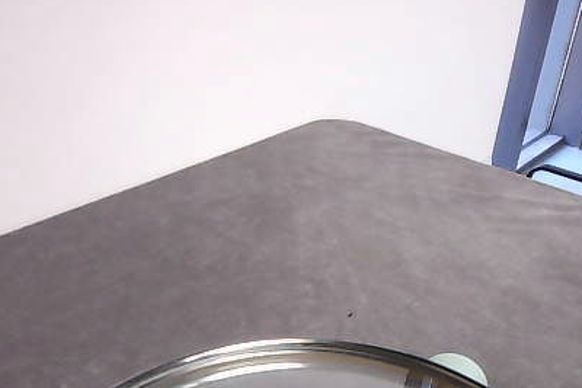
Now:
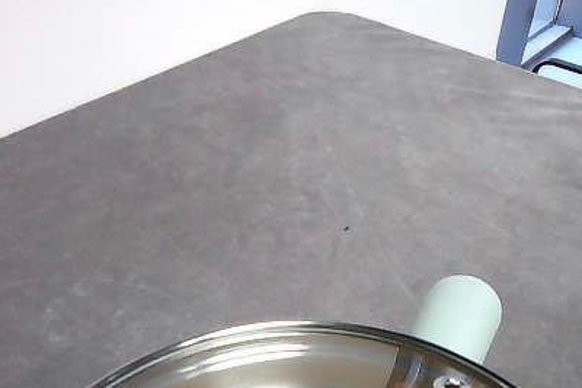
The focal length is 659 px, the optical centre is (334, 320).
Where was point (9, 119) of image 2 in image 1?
[36, 209]
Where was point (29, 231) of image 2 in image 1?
[49, 312]
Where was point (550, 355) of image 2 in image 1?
out of view
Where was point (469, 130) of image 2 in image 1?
[466, 227]
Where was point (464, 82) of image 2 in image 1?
[461, 184]
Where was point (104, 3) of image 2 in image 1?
[131, 108]
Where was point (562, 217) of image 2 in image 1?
[555, 309]
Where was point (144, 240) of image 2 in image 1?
[158, 322]
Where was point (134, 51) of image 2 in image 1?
[156, 151]
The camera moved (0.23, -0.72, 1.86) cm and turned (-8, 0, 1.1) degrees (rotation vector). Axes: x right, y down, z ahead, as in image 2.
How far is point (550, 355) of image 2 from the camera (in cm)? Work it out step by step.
Same point in image 1: out of view, so can't triangulate
Estimated depth ≈ 41.2 cm
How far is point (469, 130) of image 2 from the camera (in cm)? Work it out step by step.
Same point in image 1: (466, 227)
Lens distortion: small
Without the rotation = (466, 227) rotated by (8, 0, -1.1) degrees = (467, 128)
Shift in x = 467 - 469 = -2 px, too small to triangulate
Estimated depth ≈ 61.7 cm
